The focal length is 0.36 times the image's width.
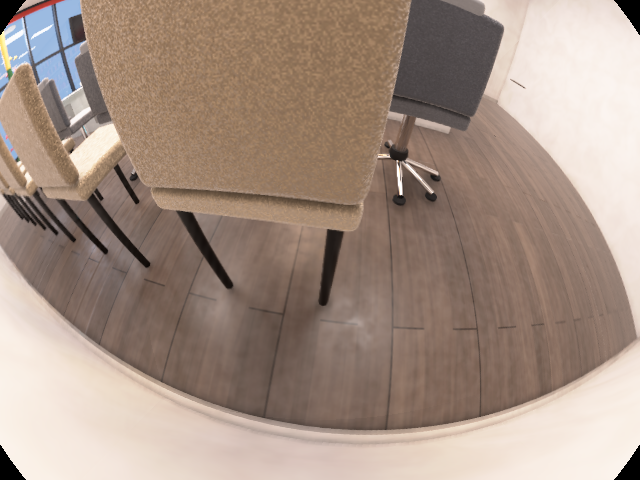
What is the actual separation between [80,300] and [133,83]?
1186 mm

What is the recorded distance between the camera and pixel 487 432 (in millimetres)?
376

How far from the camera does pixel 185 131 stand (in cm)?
25.1

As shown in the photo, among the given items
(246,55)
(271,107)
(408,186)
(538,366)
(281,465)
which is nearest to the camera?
(246,55)

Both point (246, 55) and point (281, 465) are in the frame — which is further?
point (281, 465)

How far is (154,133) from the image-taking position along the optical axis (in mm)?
251

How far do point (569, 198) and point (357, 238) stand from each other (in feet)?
9.326

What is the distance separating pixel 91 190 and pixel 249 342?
736 mm

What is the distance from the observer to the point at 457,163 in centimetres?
143.0

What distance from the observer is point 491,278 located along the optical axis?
34.46 inches

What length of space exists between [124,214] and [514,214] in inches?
97.94

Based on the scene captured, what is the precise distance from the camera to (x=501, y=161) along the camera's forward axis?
62.80 inches

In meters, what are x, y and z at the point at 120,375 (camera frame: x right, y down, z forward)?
(-0.653, 0.444, 0.449)

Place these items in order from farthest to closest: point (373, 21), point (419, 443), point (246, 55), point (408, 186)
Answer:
point (408, 186)
point (419, 443)
point (246, 55)
point (373, 21)

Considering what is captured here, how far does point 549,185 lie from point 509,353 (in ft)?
7.150

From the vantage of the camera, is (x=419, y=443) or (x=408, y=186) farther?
(x=408, y=186)

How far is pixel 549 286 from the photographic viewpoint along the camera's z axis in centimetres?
84.4

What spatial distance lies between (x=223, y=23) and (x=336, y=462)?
27.55 inches

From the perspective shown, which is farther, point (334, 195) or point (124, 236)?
point (124, 236)

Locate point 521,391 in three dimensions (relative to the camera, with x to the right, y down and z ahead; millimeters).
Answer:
(861, 647, 546)

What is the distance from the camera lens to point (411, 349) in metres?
0.700

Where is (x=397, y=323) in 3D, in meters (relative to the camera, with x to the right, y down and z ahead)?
(0.280, 0.302, 0.758)

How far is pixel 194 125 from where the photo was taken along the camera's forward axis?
0.799 ft
